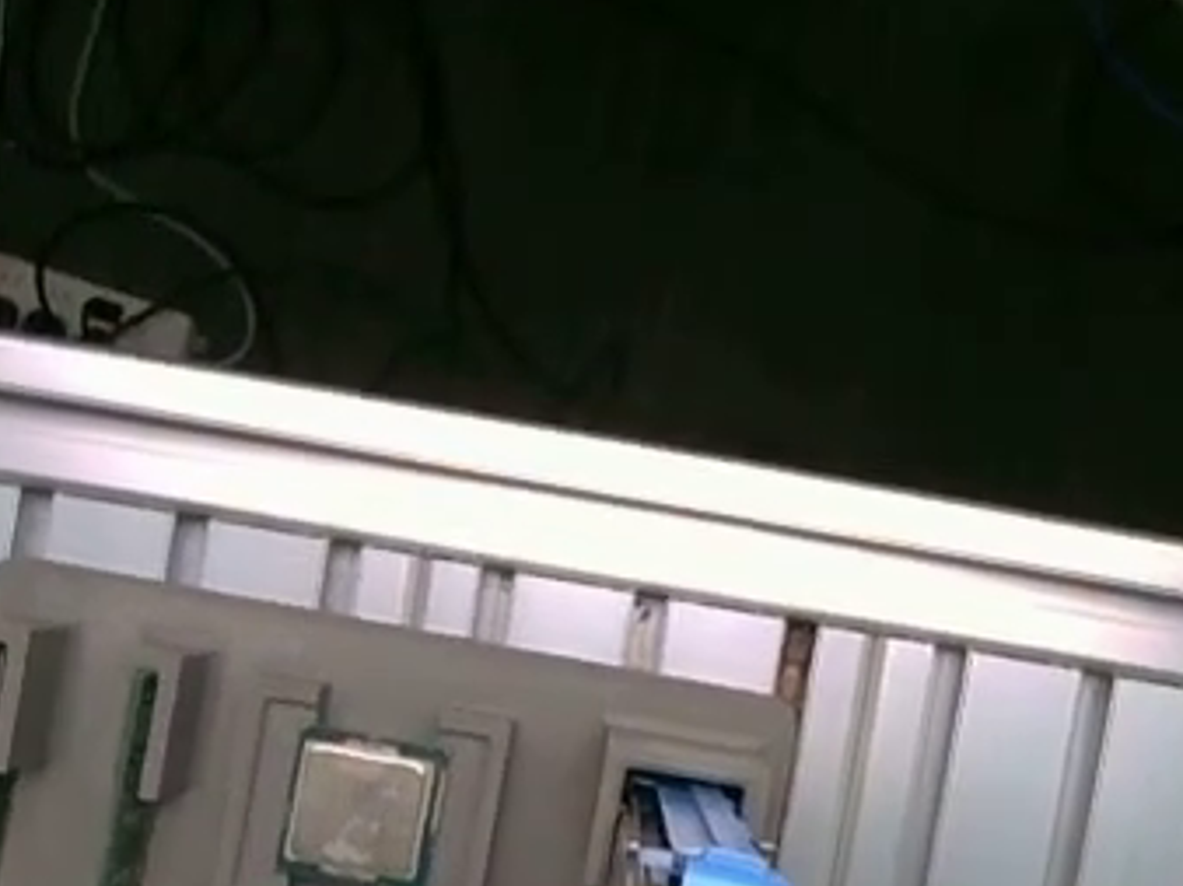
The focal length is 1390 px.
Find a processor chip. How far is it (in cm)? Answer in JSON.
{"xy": [365, 796], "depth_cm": 33.6}
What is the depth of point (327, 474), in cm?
35.5
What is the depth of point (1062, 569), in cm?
36.2
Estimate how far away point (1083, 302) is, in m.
1.202
